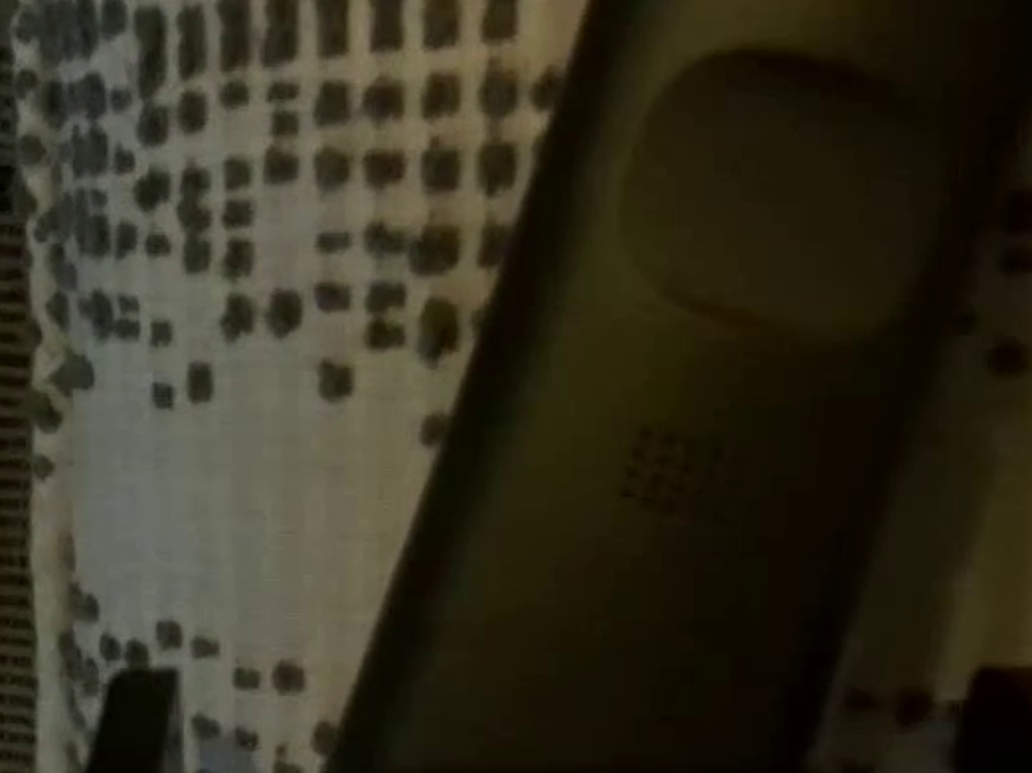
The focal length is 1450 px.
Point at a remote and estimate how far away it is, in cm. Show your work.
Location: (712, 406)
Edges: (498, 280), (913, 424)
Span in the image = sqrt((913 - 498)**2 + (424 - 280)**2) = 439 px
Actual span ~ 4.5 cm
Distance = focal length * actual span / span in the image = 1450 * 4.5 / 439 = 14.9 cm
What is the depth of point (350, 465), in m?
0.182
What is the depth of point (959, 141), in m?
0.144
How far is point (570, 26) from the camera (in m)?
0.165
